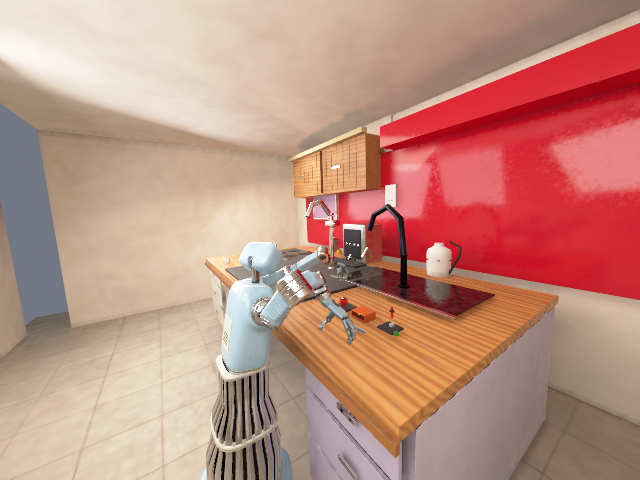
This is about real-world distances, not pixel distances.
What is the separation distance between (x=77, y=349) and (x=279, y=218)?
3.488 metres

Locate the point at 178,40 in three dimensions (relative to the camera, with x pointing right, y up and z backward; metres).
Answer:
(-0.946, 1.334, -1.603)

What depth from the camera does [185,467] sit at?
147.4cm

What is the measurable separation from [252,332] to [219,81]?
218.3 centimetres

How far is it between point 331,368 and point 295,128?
3225 mm

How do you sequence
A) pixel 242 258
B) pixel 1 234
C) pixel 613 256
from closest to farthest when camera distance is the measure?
pixel 242 258
pixel 613 256
pixel 1 234

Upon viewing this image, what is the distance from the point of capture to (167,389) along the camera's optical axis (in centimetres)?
214.1

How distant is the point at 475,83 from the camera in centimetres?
224.4

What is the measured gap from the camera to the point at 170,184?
12.940 ft

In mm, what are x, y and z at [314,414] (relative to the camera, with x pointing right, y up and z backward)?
(-28, -890, -1222)

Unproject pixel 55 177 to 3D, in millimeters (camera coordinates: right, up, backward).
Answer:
(-3547, 838, -3213)

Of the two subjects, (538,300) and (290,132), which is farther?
(290,132)

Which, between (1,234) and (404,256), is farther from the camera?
(1,234)

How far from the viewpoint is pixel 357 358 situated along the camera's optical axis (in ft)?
3.393

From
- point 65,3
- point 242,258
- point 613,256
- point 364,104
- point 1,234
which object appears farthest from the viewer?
point 1,234

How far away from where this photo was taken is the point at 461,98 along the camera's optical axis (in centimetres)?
198.2

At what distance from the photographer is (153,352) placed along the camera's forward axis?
8.958 ft

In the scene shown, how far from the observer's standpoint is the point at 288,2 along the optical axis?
1341 millimetres

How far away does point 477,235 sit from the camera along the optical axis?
2230mm

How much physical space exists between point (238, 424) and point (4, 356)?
3.743 metres

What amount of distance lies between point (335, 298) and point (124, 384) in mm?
2189

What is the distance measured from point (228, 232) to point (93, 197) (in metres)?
1.927

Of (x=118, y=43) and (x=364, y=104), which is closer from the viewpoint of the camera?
(x=118, y=43)
